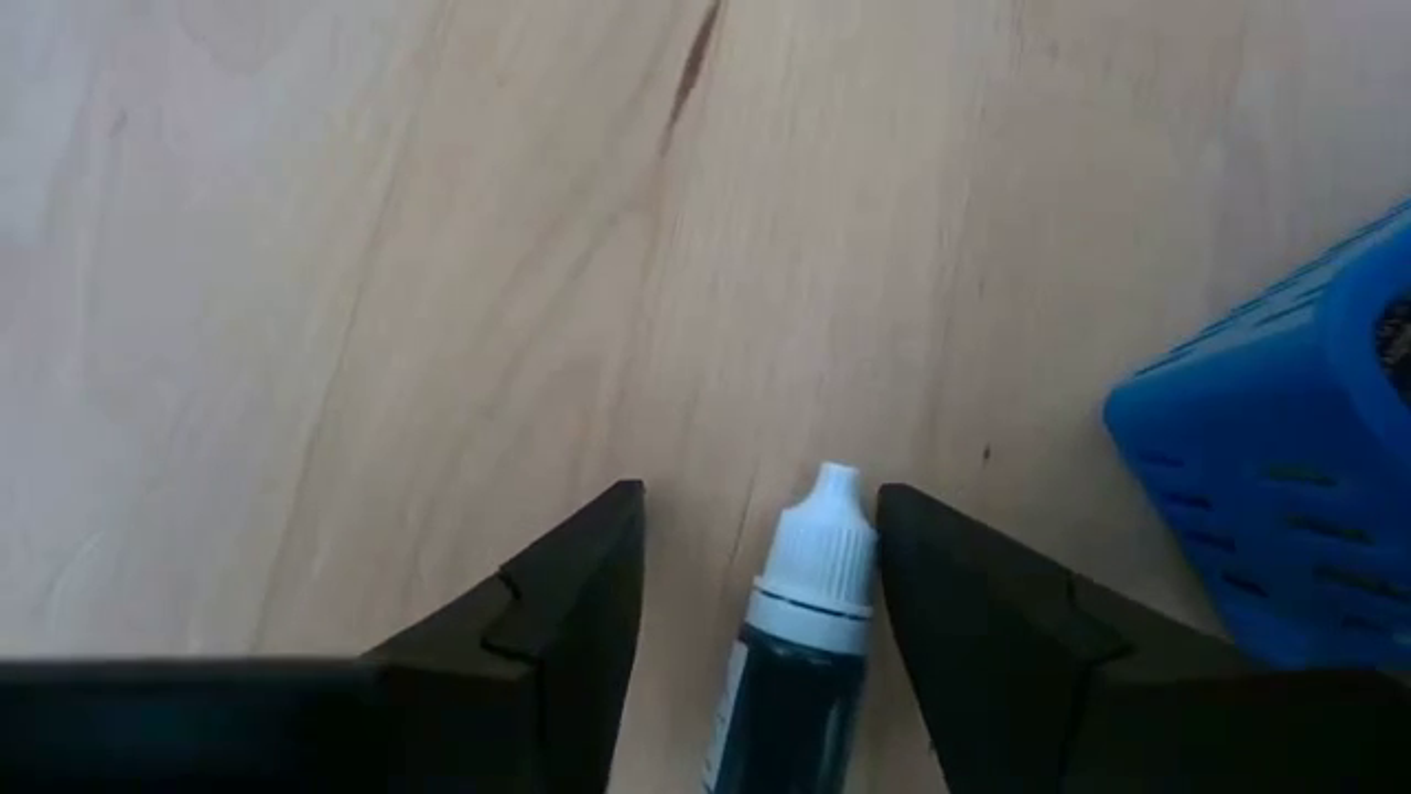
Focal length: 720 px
need width of the white cap
(in centimetres)
=> 1.5 cm
So how far away from us is the small dark bottle in this picture?
(A) 3.9 cm
(B) 9.7 cm
(C) 2.5 cm
(D) 6.2 cm
=> B
how big is the white cap lengthwise
(A) 2.7 cm
(B) 0.7 cm
(C) 1.3 cm
(D) 0.3 cm
=> A
Camera distance of the blue plastic basket?
(A) 12.5 cm
(B) 7.4 cm
=> B
How far into the scene is the white cap, counting from the camera?
(A) 9.9 cm
(B) 6.7 cm
(C) 4.5 cm
=> A
